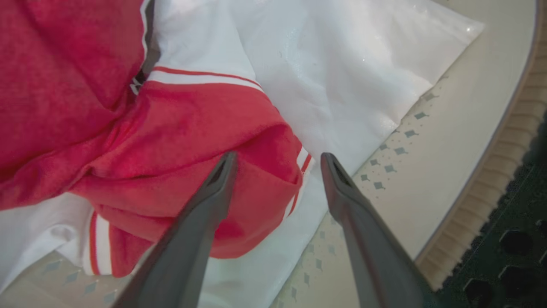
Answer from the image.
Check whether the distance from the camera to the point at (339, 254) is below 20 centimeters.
Yes.
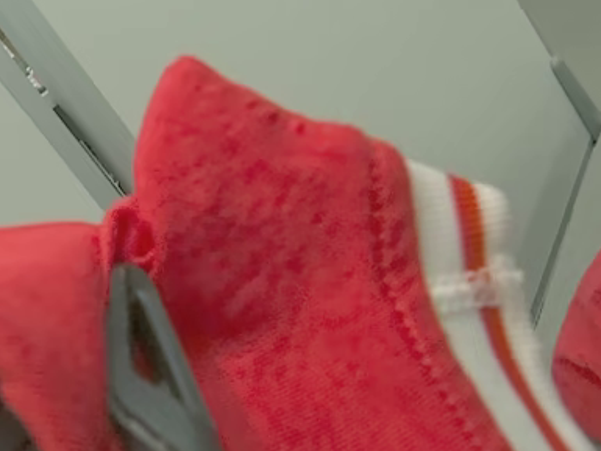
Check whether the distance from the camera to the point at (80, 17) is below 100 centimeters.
Yes.
